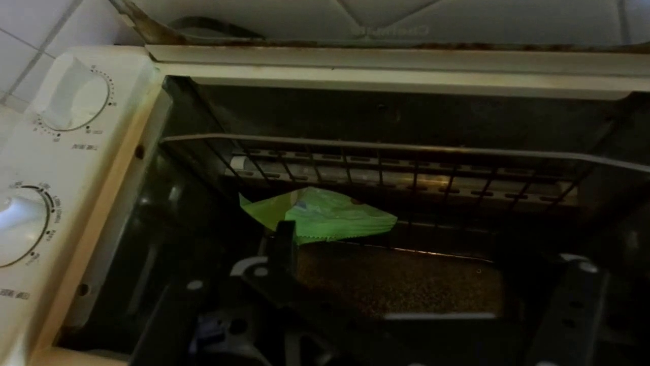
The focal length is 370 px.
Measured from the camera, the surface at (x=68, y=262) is 0.175 metres away.
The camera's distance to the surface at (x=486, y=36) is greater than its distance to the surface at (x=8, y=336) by 0.043 metres.
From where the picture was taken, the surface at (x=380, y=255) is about 0.388 metres away.
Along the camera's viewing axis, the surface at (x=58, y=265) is 0.171 metres out.
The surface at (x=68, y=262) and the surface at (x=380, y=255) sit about 0.279 metres from each other.
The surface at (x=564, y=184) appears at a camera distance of 0.248 metres.
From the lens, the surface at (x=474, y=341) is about 0.087 metres away.
